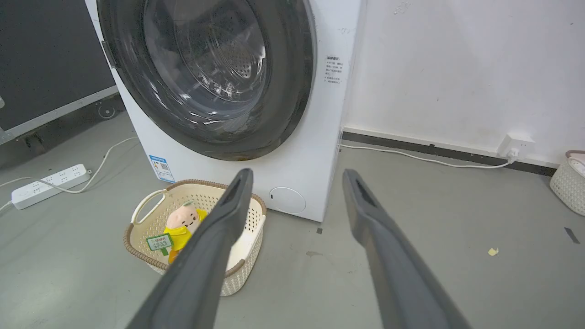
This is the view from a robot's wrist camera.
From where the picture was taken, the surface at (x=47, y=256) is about 60 cm away.
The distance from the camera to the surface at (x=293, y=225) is 71 cm.
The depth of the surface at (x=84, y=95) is 107 cm.
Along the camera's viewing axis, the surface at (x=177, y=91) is 57 cm out.
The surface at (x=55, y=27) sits 89 cm from the camera.
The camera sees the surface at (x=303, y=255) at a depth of 63 cm.
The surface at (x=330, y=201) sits 79 cm from the camera.
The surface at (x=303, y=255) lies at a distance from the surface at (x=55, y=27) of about 137 cm.
